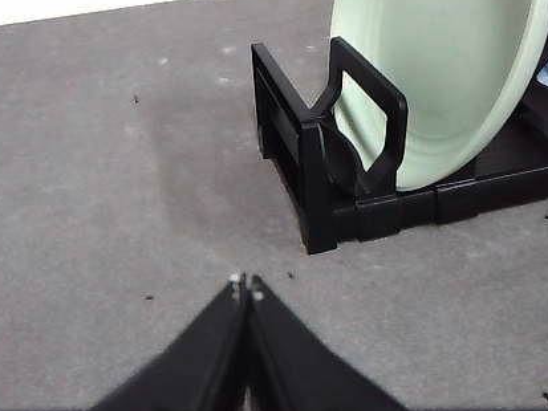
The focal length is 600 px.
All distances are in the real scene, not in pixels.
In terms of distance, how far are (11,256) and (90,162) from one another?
102 mm

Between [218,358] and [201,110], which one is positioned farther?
[201,110]

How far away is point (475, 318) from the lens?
28.0 centimetres

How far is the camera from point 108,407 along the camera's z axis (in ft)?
0.26

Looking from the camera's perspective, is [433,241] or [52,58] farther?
[52,58]

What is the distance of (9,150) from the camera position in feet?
1.45

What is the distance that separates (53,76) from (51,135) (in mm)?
123

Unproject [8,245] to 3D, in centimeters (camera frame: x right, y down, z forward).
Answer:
(-15.4, 2.4, 34.6)

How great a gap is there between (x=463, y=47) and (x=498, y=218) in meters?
0.10

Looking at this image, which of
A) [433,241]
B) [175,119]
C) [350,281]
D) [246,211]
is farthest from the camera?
[175,119]

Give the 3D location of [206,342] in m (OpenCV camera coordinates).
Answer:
(-0.011, 0.022, 0.099)

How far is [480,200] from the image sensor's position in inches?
13.30

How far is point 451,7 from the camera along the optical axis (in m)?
0.33

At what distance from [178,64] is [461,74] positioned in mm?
313

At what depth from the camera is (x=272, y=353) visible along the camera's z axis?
0.10m

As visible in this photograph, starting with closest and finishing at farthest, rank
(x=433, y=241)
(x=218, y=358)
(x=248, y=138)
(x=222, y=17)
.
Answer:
1. (x=218, y=358)
2. (x=433, y=241)
3. (x=248, y=138)
4. (x=222, y=17)

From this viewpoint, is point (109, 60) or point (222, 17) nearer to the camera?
point (109, 60)

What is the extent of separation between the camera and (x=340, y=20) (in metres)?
0.41

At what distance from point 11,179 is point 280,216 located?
193mm

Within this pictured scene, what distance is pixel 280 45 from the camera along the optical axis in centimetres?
57.9

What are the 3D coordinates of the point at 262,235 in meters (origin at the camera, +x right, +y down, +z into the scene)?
(-0.007, 0.017, 0.341)

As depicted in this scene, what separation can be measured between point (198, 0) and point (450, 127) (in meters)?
0.49

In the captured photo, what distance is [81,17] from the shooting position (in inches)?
27.38
